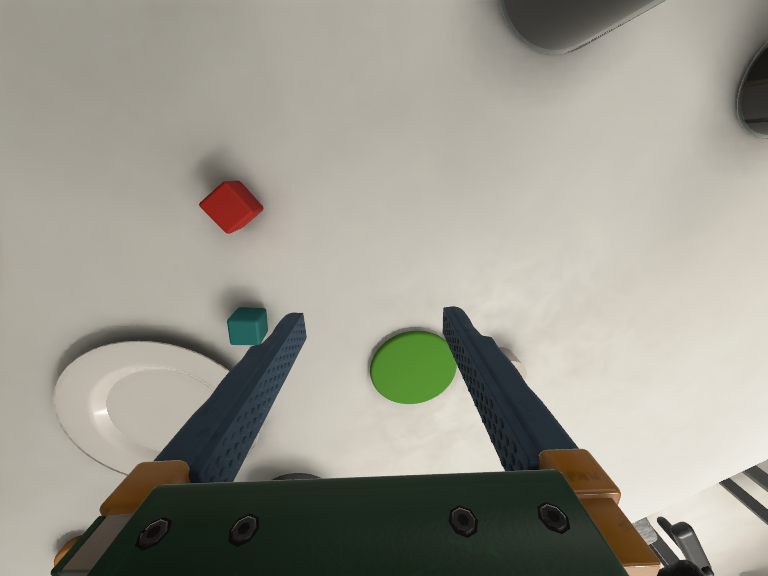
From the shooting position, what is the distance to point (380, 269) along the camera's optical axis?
277mm

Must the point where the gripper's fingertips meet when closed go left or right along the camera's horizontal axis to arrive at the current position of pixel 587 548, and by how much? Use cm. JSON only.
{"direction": "right", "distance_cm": 3.7}

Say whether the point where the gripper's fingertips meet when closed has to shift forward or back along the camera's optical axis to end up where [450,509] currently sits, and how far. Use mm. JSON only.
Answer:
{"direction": "back", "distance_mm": 118}

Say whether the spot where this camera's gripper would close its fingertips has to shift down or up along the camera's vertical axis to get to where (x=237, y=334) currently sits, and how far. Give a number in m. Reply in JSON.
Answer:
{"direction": "down", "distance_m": 0.022}

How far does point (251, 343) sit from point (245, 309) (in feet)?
0.111

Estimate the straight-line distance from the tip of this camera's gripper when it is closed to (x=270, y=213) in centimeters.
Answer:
15.1

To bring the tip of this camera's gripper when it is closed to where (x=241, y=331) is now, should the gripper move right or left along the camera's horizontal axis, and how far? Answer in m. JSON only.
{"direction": "left", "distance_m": 0.124}

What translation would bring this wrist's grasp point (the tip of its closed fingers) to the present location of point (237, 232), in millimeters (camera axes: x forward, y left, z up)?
(85, 125, 70)

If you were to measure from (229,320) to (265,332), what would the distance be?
0.037 metres

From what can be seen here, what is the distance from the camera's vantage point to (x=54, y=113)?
208 mm

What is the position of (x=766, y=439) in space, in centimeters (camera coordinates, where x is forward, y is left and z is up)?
(43.8, -59.4, -23.5)

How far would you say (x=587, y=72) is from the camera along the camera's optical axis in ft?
0.751

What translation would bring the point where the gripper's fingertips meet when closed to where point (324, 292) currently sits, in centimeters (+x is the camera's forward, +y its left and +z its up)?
(11.4, 5.3, 1.6)

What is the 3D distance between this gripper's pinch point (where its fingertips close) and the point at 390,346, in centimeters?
14.2

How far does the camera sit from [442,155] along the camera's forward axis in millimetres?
243

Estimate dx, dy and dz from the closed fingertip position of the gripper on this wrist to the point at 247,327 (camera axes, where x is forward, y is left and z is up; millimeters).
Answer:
(90, 119, -16)

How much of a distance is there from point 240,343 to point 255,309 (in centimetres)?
3.4

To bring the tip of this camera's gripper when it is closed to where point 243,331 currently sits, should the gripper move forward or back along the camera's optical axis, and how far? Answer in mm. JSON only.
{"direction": "forward", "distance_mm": 91}

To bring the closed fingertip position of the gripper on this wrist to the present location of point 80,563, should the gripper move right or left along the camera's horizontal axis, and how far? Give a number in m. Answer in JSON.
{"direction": "left", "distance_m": 0.049}

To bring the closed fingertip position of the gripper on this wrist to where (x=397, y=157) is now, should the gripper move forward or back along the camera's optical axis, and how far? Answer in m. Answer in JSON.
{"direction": "forward", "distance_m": 0.073}
